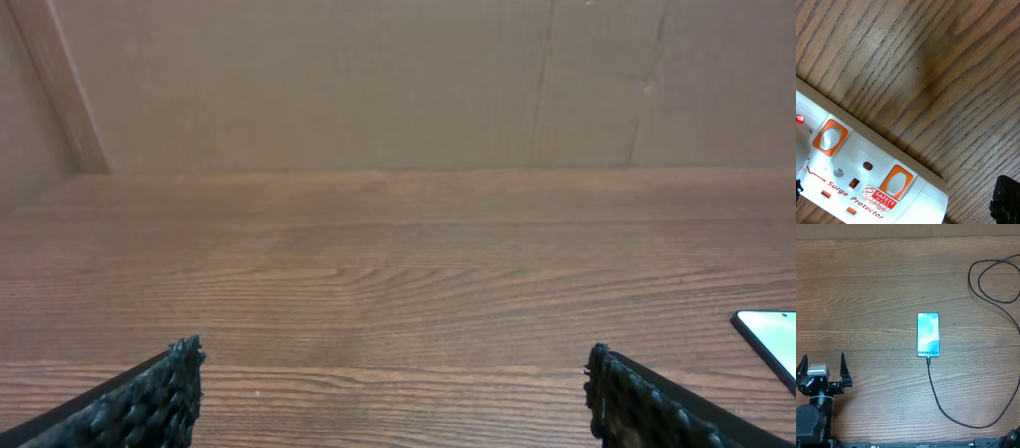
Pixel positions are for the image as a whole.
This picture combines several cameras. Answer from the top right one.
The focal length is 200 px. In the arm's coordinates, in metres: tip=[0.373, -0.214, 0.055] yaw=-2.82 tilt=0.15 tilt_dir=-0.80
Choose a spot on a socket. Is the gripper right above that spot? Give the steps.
Socket: pixel (856, 155)
Going straight down, the gripper lands at: (903, 133)
Error right in the image ≈ -0.032 m
Error up in the image ≈ -0.007 m
Image right, in the arm's axes = (cos(yaw), sin(yaw)) = (cos(-2.82), sin(-2.82)) = (-0.949, -0.316)
Image up, in the arm's axes = (-sin(yaw), cos(yaw)) = (0.316, -0.949)
Move = error right × image right + error up × image up = -0.032 × (-0.949, -0.316) + (-0.007) × (0.316, -0.949) = (0.028, 0.017) m
Target = tip + move = (0.373, -0.214) + (0.028, 0.017) = (0.401, -0.197) m
Length of the move = √(0.028² + 0.017²) = 0.033 m
Lined up (within 0.02 m)? 0.033 ≥ 0.02, so no
